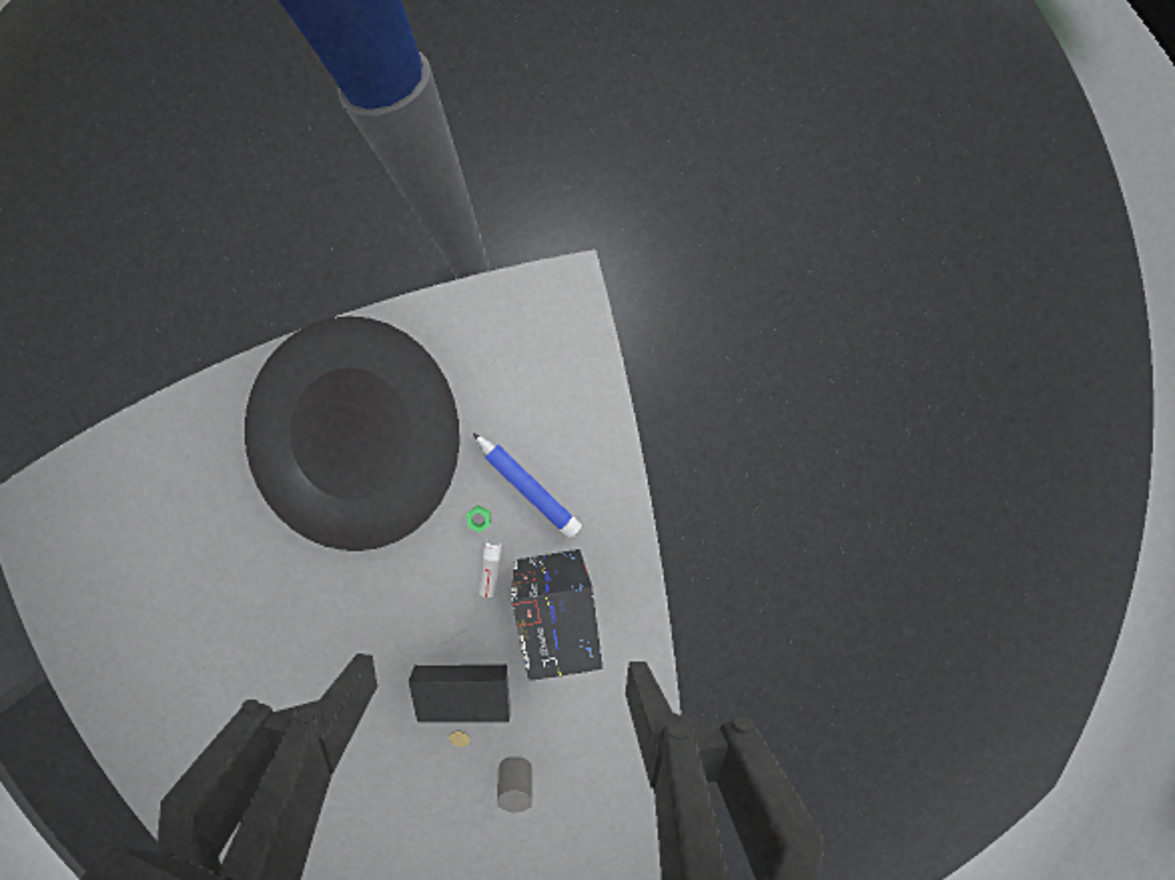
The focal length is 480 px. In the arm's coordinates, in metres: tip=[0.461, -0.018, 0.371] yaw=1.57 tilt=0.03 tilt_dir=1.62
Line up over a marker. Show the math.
Marker: pixel (528, 488)
Going straight down, the gripper lands at: (516, 483)
Offset right in the picture ~ 0.010 m
Offset up in the picture ~ -0.003 m
Picture right, in the arm's axes = (cos(yaw), sin(yaw)) = (cos(1.57), sin(1.57)) = (0.001, 1.000)
Picture up, in the arm's axes = (-sin(yaw), cos(yaw)) = (-1.000, 0.001)
Move = offset right * picture right + offset up * picture up = 0.010 * (0.001, 1.000) + (-0.003) * (-1.000, 0.001) = (0.003, 0.010) m
Goal = tip + move = (0.461, -0.018) + (0.003, 0.010) = (0.464, -0.008) m
Length of the move = sqrt(0.003**2 + 0.010**2) = 0.010 m
Lined up already (within 0.02 m)? 0.010 < 0.02, so yes
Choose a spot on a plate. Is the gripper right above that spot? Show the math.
Plate: pixel (351, 433)
Going straight down, the gripper lands at: (516, 483)
Offset right in the picture ~ -0.144 m
Offset up in the picture ~ 0.042 m
Picture right, in the arm's axes = (cos(yaw), sin(yaw)) = (cos(1.57), sin(1.57)) = (0.001, 1.000)
Picture up, in the arm's axes = (-sin(yaw), cos(yaw)) = (-1.000, 0.001)
Move = offset right * picture right + offset up * picture up = -0.144 * (0.001, 1.000) + 0.042 * (-1.000, 0.001) = (-0.042, -0.144) m
Goal = tip + move = (0.461, -0.018) + (-0.042, -0.144) = (0.419, -0.162) m
Length of the move = sqrt((-0.042)**2 + (-0.144)**2) = 0.150 m
Lined up (within 0.02 m)? 0.150 >= 0.02, so no
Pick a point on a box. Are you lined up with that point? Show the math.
Box: pixel (556, 616)
Going straight down, the gripper lands at: (516, 483)
Offset right in the picture ~ 0.030 m
Offset up in the picture ~ -0.085 m
Picture right, in the arm's axes = (cos(yaw), sin(yaw)) = (cos(1.57), sin(1.57)) = (0.001, 1.000)
Picture up, in the arm's axes = (-sin(yaw), cos(yaw)) = (-1.000, 0.001)
Move = offset right * picture right + offset up * picture up = 0.030 * (0.001, 1.000) + (-0.085) * (-1.000, 0.001) = (0.085, 0.030) m
Goal = tip + move = (0.461, -0.018) + (0.085, 0.030) = (0.546, 0.012) m
Length of the move = sqrt(0.085**2 + 0.030**2) = 0.090 m
Lined up (within 0.02 m)? 0.090 >= 0.02, so no
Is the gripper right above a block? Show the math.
Block: pixel (460, 694)
Going straight down, the gripper lands at: (516, 483)
Offset right in the picture ~ -0.054 m
Offset up in the picture ~ -0.198 m
Picture right, in the arm's axes = (cos(yaw), sin(yaw)) = (cos(1.57), sin(1.57)) = (0.001, 1.000)
Picture up, in the arm's axes = (-sin(yaw), cos(yaw)) = (-1.000, 0.001)
Move = offset right * picture right + offset up * picture up = -0.054 * (0.001, 1.000) + (-0.198) * (-1.000, 0.001) = (0.198, -0.054) m
Goal = tip + move = (0.461, -0.018) + (0.198, -0.054) = (0.659, -0.072) m
Length of the move = sqrt(0.198**2 + (-0.054)**2) = 0.205 m
Lined up (within 0.02 m)? 0.205 >= 0.02, so no
